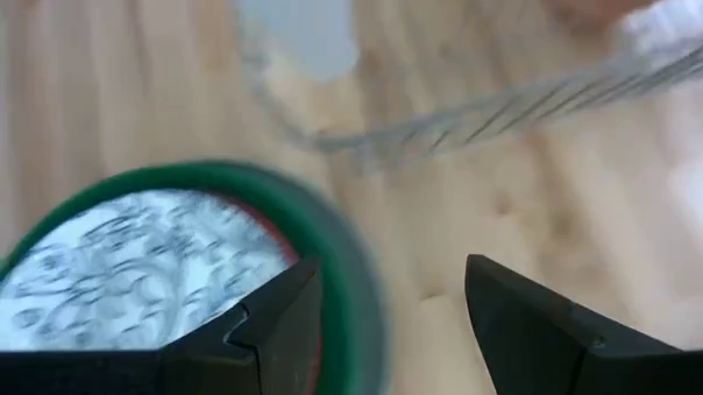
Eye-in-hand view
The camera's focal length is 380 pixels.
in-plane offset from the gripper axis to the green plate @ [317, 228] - left: 47mm; down: 49mm
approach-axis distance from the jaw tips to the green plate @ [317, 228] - 141mm
